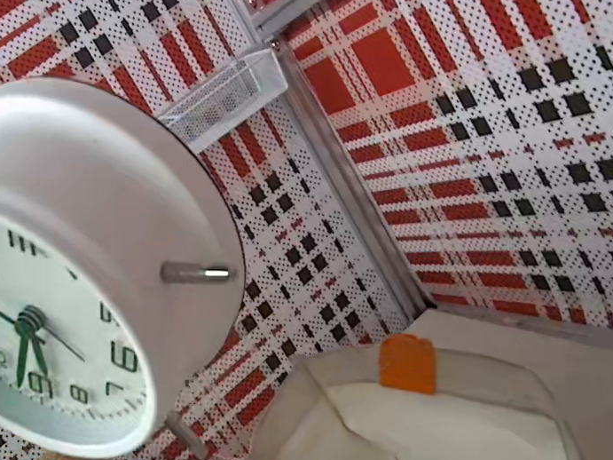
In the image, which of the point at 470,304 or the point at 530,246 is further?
the point at 470,304

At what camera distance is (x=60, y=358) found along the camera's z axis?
0.649ft

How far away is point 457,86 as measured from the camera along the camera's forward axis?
0.699m

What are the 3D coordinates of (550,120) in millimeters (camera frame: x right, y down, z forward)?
(221, -94, 646)

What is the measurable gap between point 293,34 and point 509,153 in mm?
315

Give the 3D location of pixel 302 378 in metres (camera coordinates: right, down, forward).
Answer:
(-0.006, 0.098, 0.425)

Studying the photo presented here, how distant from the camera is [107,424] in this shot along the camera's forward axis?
0.200 meters

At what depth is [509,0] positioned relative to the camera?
59.4 centimetres

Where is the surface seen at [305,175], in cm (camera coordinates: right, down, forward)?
(-1.0, -7.4, 91.6)

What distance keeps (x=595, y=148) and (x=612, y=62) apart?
0.284ft

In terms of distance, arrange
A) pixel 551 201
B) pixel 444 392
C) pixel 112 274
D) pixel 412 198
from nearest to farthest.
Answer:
1. pixel 112 274
2. pixel 444 392
3. pixel 551 201
4. pixel 412 198

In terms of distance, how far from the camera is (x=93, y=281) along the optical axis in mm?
157

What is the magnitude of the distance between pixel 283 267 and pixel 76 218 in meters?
0.740

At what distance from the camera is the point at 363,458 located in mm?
467

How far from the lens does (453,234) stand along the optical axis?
2.804 feet

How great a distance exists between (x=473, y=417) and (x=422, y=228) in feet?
1.735

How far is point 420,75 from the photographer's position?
724 mm

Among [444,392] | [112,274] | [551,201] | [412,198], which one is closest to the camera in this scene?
[112,274]

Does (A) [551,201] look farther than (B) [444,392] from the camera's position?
Yes

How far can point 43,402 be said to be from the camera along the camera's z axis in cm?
20.9

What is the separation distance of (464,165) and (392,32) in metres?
0.169

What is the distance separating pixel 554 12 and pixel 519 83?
78 mm
